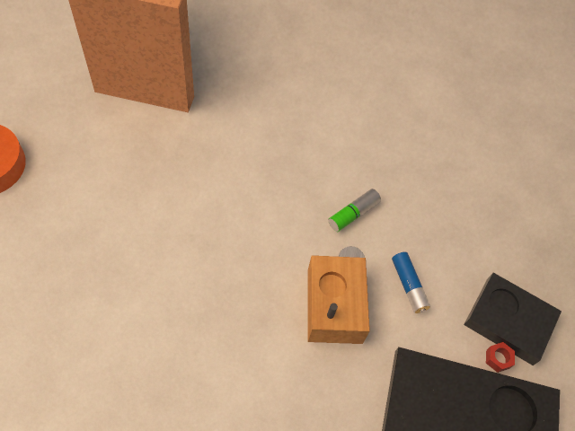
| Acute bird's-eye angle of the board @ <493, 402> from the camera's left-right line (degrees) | 14 |
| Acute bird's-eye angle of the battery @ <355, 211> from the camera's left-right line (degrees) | 39 |
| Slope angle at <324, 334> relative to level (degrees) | 90 |
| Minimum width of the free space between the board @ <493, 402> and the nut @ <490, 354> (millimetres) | 5 |
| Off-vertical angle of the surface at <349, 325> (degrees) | 88 |
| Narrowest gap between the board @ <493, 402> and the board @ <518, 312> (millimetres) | 18 |
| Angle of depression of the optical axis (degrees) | 60 |
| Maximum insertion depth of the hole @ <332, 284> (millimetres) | 6 |
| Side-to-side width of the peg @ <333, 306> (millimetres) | 6 |
